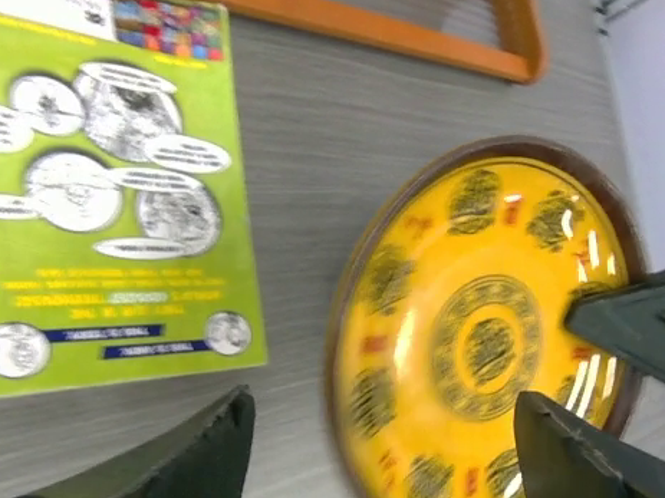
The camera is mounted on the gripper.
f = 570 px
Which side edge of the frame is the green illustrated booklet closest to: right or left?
left
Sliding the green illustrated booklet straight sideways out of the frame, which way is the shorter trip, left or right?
left
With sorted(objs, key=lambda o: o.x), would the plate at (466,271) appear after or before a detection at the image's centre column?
after
